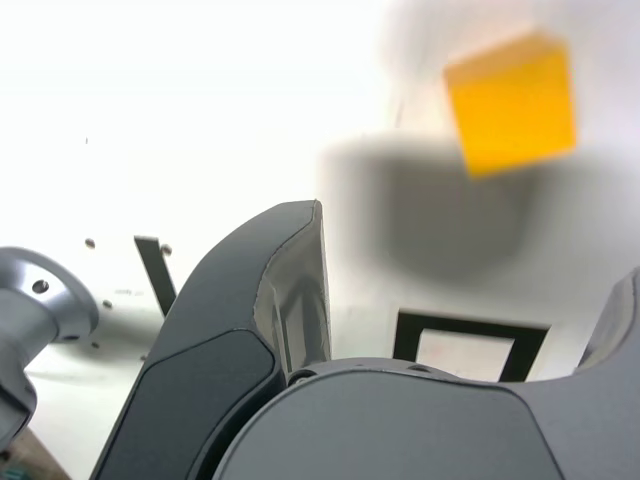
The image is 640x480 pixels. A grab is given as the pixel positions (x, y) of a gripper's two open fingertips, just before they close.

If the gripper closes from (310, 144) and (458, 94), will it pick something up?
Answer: No

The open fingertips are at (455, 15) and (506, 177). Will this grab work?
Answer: Yes

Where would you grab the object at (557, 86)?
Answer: [[428, 122], [581, 70]]

